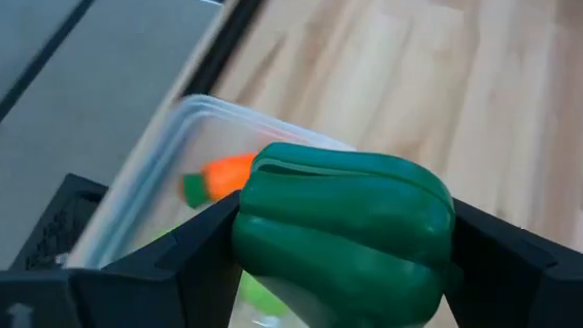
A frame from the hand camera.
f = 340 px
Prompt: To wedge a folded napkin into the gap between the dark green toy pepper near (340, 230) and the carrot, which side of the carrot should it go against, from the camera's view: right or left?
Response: right

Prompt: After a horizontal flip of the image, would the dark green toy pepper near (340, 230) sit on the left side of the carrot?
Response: yes

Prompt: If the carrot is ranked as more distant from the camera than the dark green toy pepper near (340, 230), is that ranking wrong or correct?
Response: correct

